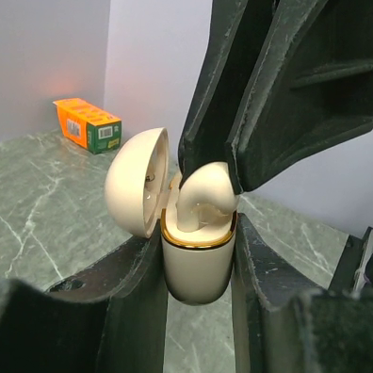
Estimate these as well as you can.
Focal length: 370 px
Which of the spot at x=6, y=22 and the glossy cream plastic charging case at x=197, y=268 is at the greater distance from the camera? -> spot at x=6, y=22
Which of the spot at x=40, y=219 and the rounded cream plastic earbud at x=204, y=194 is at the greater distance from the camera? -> spot at x=40, y=219
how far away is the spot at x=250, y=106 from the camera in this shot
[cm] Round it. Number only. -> 9
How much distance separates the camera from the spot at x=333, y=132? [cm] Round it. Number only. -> 12
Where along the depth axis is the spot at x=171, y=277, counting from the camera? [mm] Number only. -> 112
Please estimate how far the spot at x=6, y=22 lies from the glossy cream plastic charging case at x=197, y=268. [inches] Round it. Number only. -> 30
